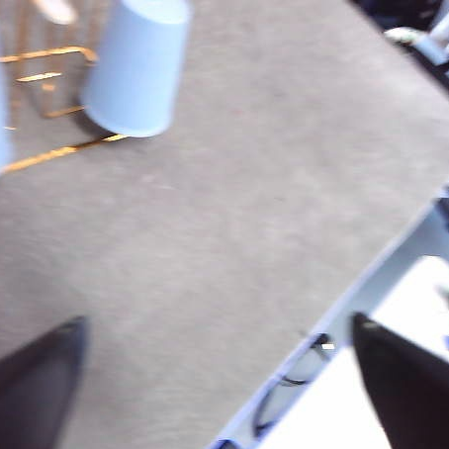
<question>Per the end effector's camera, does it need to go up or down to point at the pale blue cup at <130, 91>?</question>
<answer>up</answer>
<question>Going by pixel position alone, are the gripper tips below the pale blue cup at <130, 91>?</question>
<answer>yes</answer>
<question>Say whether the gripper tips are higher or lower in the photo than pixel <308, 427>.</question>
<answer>higher</answer>
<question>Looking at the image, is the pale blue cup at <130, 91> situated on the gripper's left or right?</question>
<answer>left</answer>
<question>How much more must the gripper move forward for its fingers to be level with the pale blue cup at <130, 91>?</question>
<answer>28.2 cm</answer>
